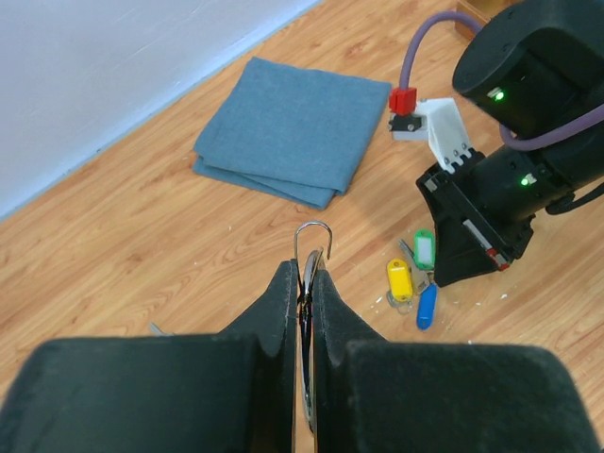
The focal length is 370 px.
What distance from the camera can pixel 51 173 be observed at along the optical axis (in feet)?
2.109

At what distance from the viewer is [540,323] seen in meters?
0.353

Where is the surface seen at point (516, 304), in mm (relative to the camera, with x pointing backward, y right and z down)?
(-366, 209, 74)

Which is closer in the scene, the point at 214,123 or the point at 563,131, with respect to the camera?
the point at 563,131

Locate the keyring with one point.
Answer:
[311, 247]

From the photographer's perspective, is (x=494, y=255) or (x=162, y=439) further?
(x=494, y=255)

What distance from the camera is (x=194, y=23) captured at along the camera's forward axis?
60.2 centimetres

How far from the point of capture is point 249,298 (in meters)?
0.446

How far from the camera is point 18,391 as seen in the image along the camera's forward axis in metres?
0.031

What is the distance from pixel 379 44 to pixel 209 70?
0.302 metres

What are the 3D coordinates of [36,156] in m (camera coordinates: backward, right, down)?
(-0.612, -0.457, -0.124)

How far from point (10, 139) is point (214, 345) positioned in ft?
2.389

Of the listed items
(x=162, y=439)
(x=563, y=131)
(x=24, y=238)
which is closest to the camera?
(x=162, y=439)

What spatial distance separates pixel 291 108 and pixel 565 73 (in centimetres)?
39.3

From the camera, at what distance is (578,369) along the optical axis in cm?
33.0

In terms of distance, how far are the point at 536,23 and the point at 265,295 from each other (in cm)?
19.5

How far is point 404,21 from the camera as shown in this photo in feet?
1.919

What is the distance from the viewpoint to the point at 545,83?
0.202m
